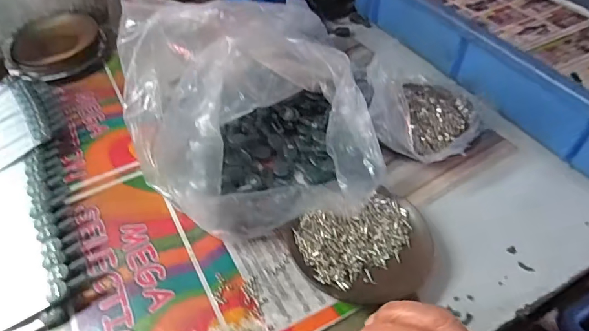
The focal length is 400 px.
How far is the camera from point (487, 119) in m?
0.45

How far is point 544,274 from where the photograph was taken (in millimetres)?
343

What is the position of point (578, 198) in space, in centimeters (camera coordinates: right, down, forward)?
(25.4, 3.1, 39.4)

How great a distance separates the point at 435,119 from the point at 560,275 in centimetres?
18.0

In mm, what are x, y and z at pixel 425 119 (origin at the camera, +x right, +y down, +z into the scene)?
(135, -48, 446)

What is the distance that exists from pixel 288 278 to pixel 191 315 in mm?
82

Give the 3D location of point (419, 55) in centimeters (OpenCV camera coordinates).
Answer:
(15.8, -14.0, 54.4)

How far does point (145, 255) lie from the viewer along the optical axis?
33.8cm

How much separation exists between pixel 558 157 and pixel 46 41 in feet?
2.03

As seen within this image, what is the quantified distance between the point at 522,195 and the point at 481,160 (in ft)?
0.16

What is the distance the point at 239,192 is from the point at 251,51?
16.2cm

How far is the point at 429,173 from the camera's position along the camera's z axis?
41.3cm

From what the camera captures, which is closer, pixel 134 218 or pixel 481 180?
pixel 134 218

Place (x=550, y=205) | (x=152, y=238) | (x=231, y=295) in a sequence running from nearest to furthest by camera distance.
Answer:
(x=231, y=295) < (x=152, y=238) < (x=550, y=205)

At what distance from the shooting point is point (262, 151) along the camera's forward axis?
0.41 metres

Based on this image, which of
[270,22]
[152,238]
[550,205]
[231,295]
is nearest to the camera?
[231,295]

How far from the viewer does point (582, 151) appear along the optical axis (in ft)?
1.31

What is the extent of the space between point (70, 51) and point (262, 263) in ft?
1.33

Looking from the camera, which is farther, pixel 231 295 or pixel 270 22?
pixel 270 22

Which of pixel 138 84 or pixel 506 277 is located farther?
pixel 138 84

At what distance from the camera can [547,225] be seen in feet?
1.25

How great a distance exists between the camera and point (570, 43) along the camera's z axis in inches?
22.11

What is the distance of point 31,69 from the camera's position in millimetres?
484
